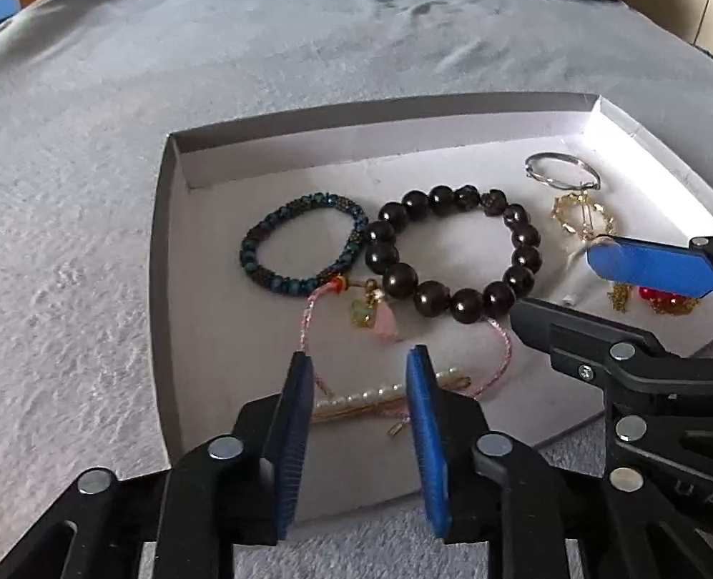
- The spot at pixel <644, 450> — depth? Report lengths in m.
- 0.068 m
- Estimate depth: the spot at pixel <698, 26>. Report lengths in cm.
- 95.3 cm
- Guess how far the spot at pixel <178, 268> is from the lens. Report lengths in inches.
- 6.7 in
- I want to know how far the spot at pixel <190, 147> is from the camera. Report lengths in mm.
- 210 mm
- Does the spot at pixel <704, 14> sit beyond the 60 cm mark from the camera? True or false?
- True
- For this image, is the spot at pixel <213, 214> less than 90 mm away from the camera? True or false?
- False
